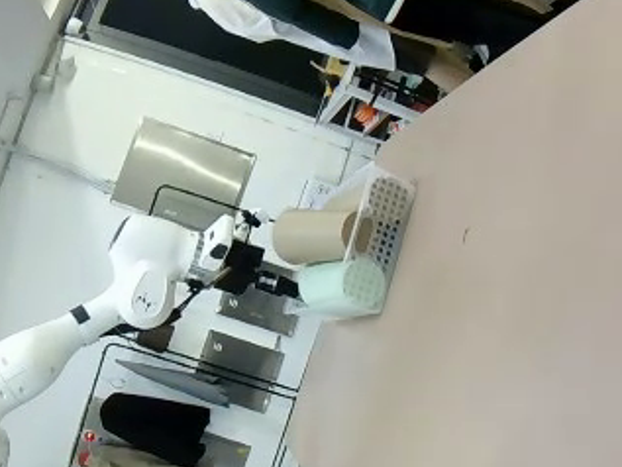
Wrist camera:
### Need depth of the point at [189, 338] from the camera.
4.17 metres

### Distance of the point at [426, 116] from the lens?
1.09 metres

### For the log: distance between the point at [189, 338] and the point at [220, 191]?
0.90 metres

### i need the depth for the point at [91, 383]
3.96 metres

### Is it more than 2 metres from the camera to the point at [138, 356]?
Yes

### Between the point at [507, 226] and the point at [191, 110], which is nearer the lens?
The point at [507, 226]

### distance the point at [138, 356] and the point at [91, 383]
0.32 metres

### Camera distance of the point at [220, 191]?
4.29 metres

